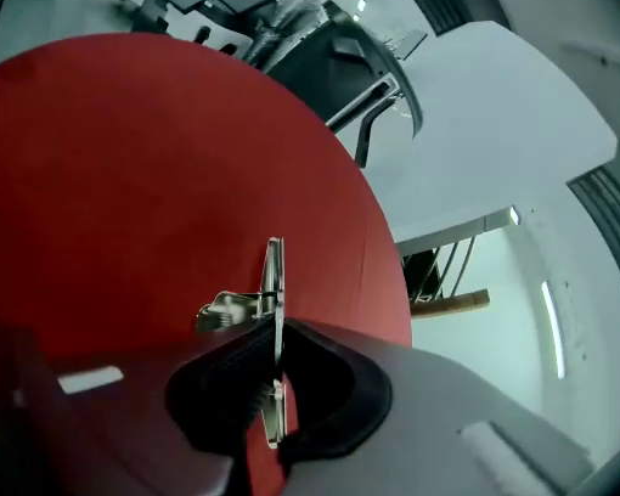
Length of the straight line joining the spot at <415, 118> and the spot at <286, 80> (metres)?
0.579 m
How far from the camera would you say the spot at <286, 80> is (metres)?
0.588 m
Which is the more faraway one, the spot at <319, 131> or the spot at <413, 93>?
The spot at <413, 93>
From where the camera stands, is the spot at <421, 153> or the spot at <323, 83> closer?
The spot at <323, 83>
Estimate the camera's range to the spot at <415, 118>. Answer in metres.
0.641 m
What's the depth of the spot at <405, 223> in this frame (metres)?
0.863 m
